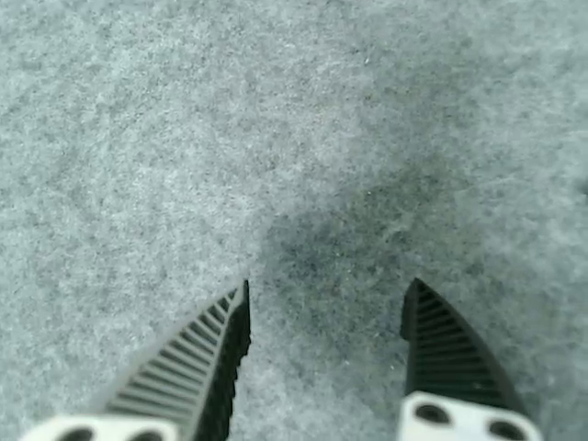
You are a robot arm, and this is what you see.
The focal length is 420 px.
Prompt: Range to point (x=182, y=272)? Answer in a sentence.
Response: I'd estimate 5.7 in.

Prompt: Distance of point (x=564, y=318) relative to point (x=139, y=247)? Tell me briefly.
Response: Around 5.6 in, point to point.

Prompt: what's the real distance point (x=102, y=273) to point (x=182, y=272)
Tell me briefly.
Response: About 1.1 in, straight-line.

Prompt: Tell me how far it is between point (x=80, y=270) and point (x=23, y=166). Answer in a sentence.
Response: My estimate is 1.7 in.

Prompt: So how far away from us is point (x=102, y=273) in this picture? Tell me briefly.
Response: 5.8 in, roughly.

